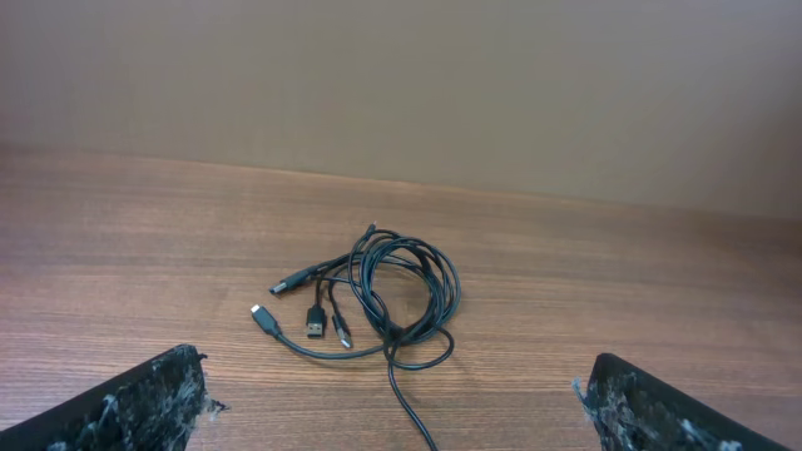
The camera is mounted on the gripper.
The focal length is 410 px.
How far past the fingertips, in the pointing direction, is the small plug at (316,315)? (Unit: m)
0.20 metres
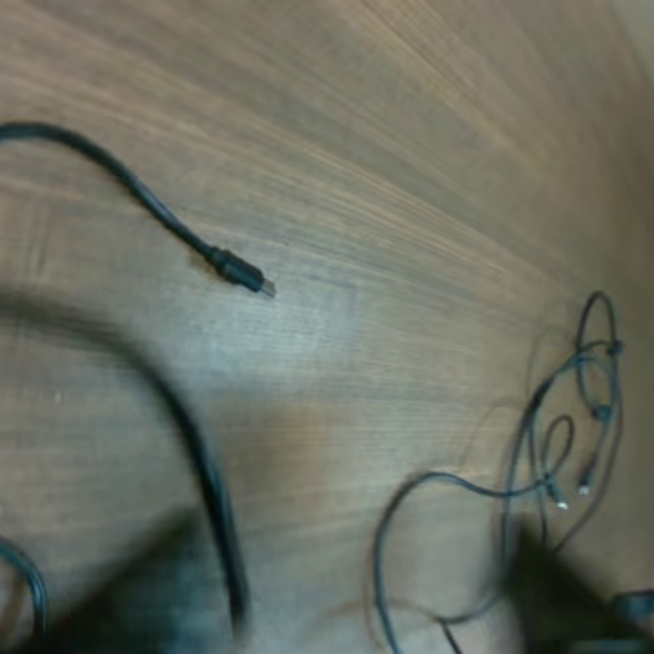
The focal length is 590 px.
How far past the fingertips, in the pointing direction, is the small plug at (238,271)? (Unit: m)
0.12 metres
